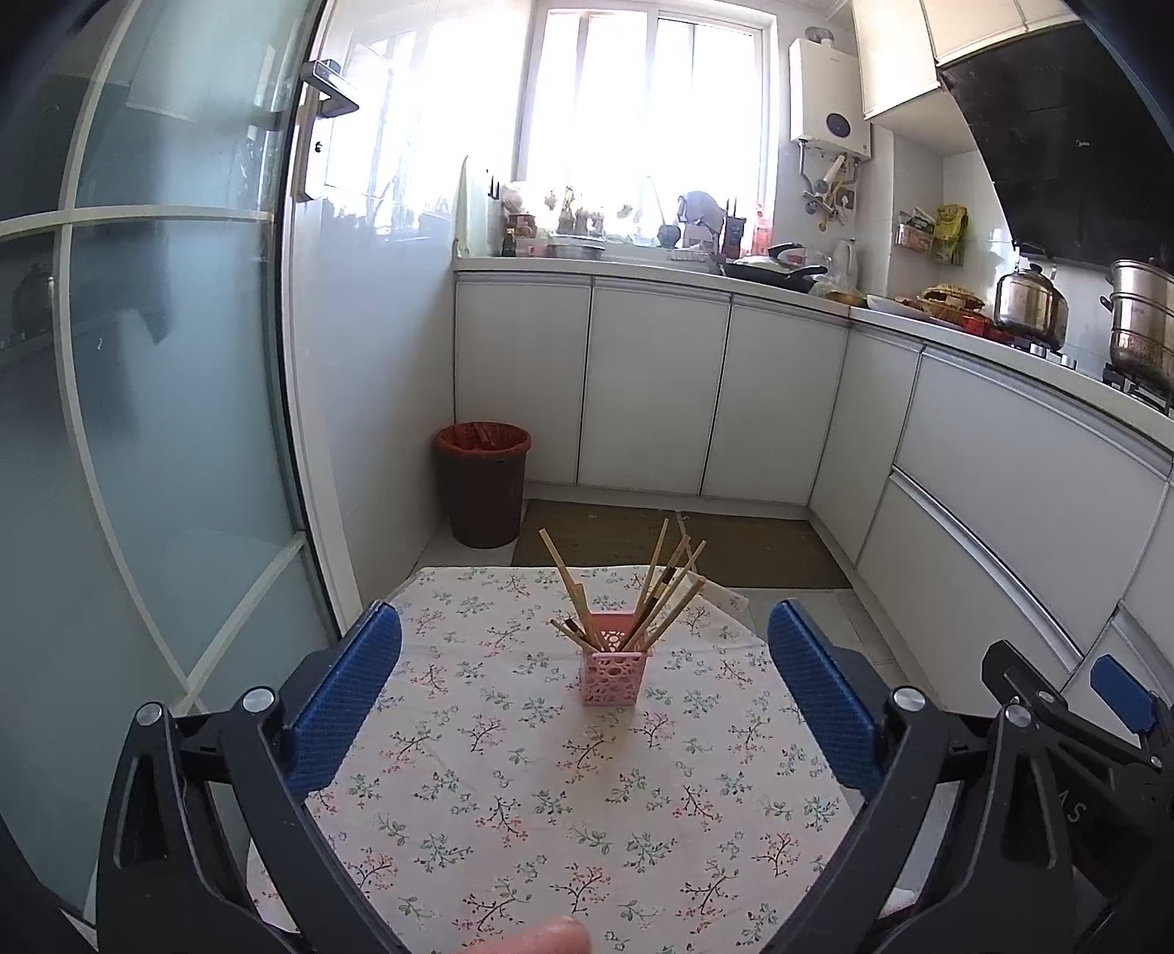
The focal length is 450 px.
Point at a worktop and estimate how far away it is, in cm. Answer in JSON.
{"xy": [514, 808], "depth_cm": 36.8}
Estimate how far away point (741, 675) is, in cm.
55.6
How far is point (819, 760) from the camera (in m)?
0.42
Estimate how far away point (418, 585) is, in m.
0.68
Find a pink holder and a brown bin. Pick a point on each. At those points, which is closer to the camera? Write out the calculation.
Pink holder: pixel (610, 672), depth ≈ 48.1 cm
Brown bin: pixel (483, 485), depth ≈ 114.6 cm
Compare the depths: 48.1 < 114.6
Answer: pink holder
